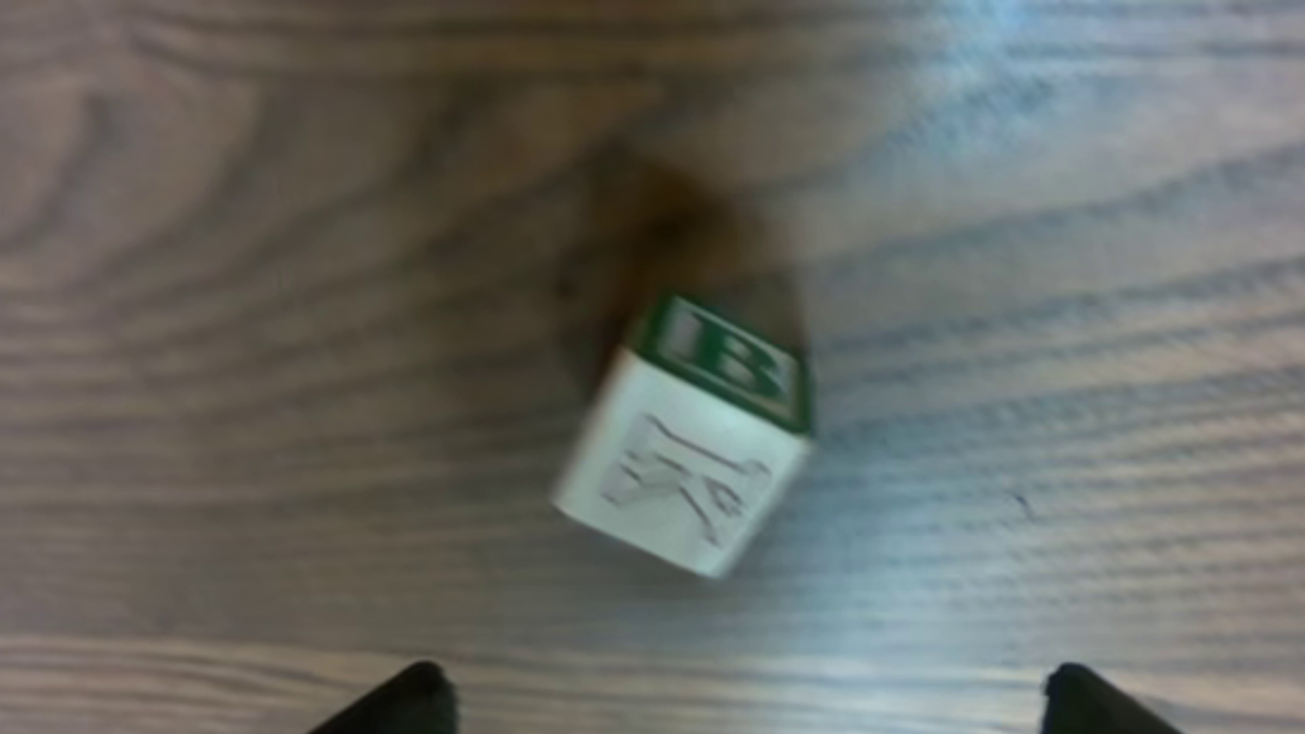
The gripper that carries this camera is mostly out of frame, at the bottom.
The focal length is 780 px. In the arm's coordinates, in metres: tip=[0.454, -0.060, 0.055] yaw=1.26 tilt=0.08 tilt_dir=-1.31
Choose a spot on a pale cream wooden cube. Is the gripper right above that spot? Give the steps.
Pale cream wooden cube: pixel (694, 445)
Going straight down, the gripper lands at: (745, 556)
Gap right in the image: about -0.008 m
Gap up in the image: about 0.021 m
Image right, in the arm's axes = (cos(yaw), sin(yaw)) = (cos(1.26), sin(1.26)) = (0.306, 0.952)
Image up, in the arm's axes = (-sin(yaw), cos(yaw)) = (-0.952, 0.306)
Move = gap right * image right + gap up * image up = -0.008 * (0.306, 0.952) + 0.021 * (-0.952, 0.306) = (-0.022, -0.001) m
Goal = tip + move = (0.454, -0.060) + (-0.022, -0.001) = (0.432, -0.061) m
Distance to move = sqrt((-0.022)^2 + (-0.001)^2) = 0.022 m
Lined up (within 0.02 m)? 0.022 >= 0.02, so no
